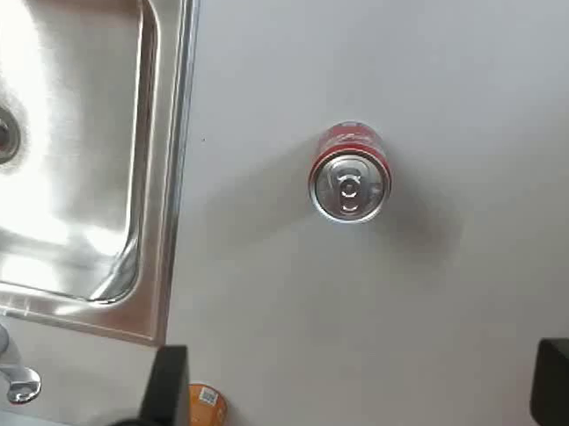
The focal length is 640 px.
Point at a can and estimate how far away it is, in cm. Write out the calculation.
Position in the image: (350, 176)
Endpoints: (310, 172), (390, 172)
Span in the image = 390 − 310 = 80 px
Real span ≈ 5.4 cm
Depth = focal length × real span / span in the image = 640 × 5.4 / 80 = 43.2 cm
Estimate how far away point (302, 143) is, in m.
0.54
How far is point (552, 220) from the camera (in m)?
0.53
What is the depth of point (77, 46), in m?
0.60
